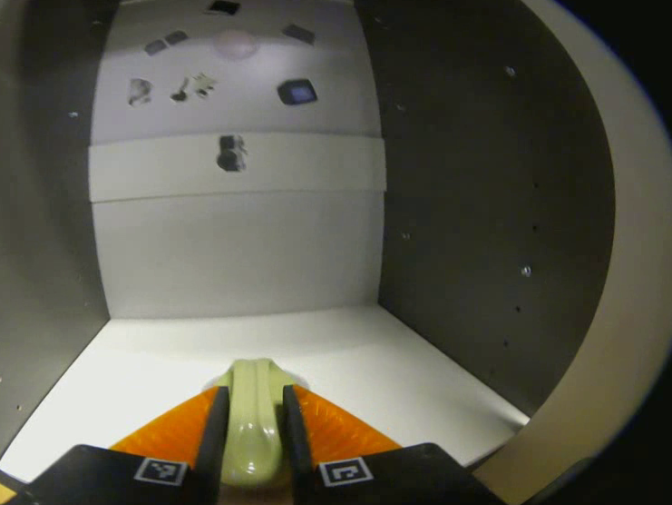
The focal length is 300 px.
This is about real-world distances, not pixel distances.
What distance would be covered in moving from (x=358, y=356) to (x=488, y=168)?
21.6 centimetres

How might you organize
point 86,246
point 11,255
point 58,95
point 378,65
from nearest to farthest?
point 11,255
point 58,95
point 86,246
point 378,65

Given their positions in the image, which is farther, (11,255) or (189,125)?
(189,125)

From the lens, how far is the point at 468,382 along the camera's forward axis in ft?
0.694

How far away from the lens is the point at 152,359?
21.1 centimetres

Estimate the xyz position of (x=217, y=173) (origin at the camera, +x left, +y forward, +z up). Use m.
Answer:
(0.124, 0.282, 0.098)

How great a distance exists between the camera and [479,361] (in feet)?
0.698

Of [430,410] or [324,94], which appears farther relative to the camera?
[324,94]

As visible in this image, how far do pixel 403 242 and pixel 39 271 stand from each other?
1.194 feet

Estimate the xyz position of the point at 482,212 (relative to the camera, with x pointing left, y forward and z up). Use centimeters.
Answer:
(-12.2, 21.3, 3.6)

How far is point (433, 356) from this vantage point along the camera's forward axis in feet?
0.847

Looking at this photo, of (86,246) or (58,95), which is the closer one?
(58,95)

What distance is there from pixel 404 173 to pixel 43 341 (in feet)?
1.303

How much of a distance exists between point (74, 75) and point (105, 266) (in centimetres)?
26.0

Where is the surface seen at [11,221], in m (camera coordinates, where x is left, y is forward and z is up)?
(0.218, 0.102, 0.027)

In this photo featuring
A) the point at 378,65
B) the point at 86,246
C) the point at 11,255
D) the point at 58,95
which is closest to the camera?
the point at 11,255

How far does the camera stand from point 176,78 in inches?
9.50

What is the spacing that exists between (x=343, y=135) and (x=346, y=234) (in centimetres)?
13.4

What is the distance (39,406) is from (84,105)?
0.347m

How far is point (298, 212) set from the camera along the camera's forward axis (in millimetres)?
323

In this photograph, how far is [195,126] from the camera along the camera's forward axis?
0.263m

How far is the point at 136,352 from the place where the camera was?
214 mm

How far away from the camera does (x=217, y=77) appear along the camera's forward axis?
0.258m
